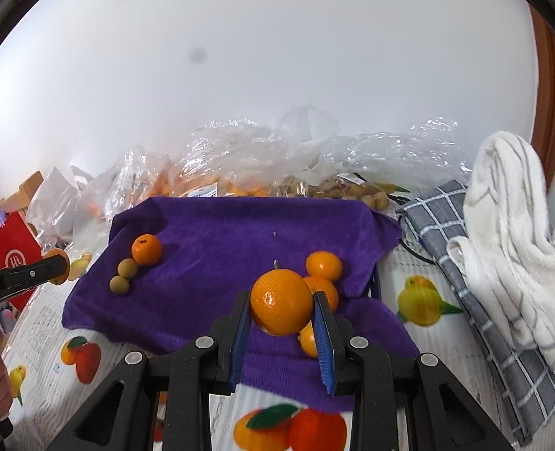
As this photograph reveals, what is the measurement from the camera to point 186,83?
0.342 meters

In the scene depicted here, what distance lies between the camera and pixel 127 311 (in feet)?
0.703

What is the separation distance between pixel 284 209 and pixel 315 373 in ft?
0.681

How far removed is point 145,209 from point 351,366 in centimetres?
34.6

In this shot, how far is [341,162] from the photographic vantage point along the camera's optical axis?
264 millimetres

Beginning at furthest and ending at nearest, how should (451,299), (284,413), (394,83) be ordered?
(394,83) → (451,299) → (284,413)

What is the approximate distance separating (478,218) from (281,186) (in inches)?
10.51

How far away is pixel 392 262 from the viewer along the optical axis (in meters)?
0.242

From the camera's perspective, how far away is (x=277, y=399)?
0.478 ft

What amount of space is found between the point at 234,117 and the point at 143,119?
207mm

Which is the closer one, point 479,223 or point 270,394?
point 270,394

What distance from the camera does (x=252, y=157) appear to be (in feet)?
1.108

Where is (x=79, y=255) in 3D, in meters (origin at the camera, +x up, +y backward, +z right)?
(-0.048, -0.315, -0.361)

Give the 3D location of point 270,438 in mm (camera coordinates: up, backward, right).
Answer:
(-153, -120, -6)

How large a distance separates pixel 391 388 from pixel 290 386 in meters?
0.115

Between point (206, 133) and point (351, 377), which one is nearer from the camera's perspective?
point (351, 377)

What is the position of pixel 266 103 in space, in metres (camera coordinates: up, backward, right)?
(0.199, -0.348, -0.018)

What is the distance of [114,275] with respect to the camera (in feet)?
0.812

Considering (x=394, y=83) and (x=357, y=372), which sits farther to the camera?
(x=394, y=83)

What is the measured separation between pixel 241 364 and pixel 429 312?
0.648 ft

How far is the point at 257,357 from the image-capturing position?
14.4 centimetres

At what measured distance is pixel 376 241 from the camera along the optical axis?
0.223 meters

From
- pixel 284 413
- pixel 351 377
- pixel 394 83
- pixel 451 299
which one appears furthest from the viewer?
pixel 394 83
